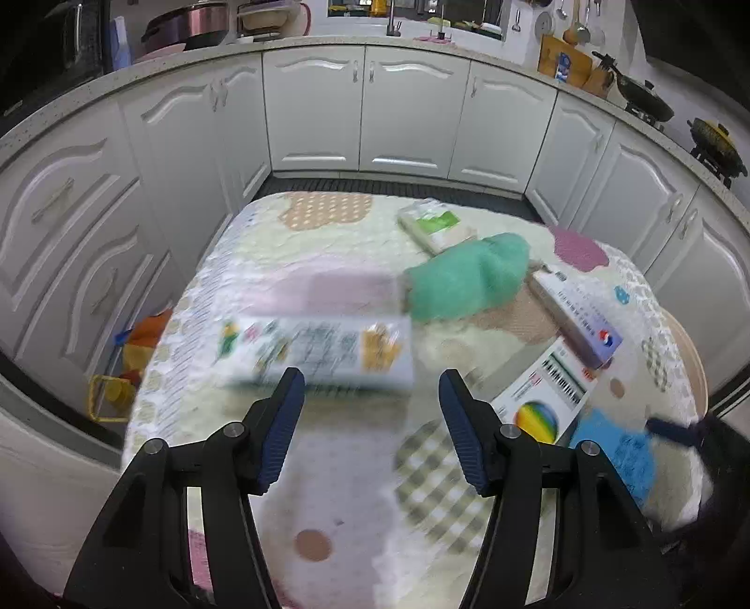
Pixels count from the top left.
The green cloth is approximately 55 mm in width.
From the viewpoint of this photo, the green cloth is 204 mm away.
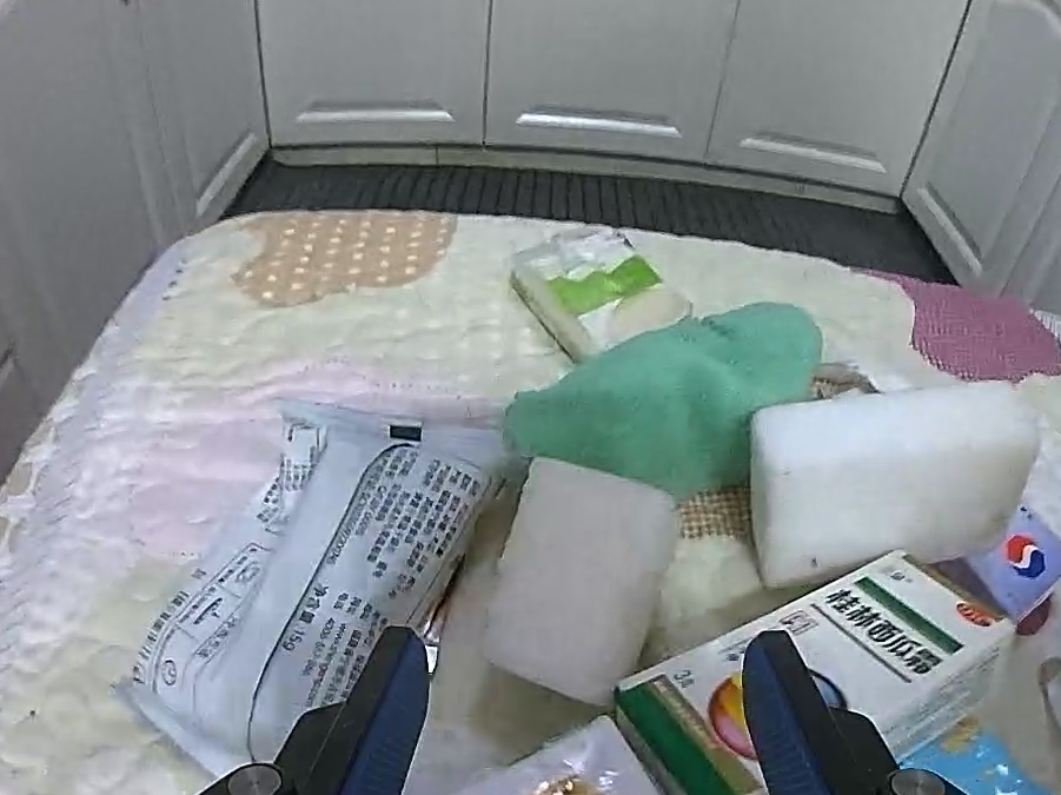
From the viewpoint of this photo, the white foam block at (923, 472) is 195 mm away.
